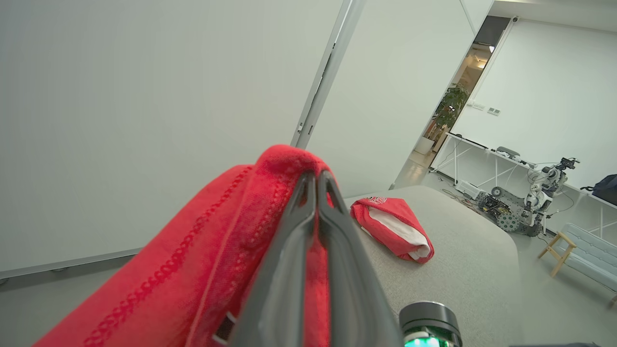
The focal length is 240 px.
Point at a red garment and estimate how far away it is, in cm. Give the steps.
Pixel: (403, 239)
Opposite edges: (367, 198), (428, 259)
Apparent size = sqrt((428 - 367)^2 + (259 - 198)^2) = 86 px
Real size: about 19.0 cm
Depth = focal length * real size / apparent size = 240 * 19.0 / 86 = 53.0 cm
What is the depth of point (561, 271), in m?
1.98
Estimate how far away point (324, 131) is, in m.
0.89
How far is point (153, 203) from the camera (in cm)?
58.6
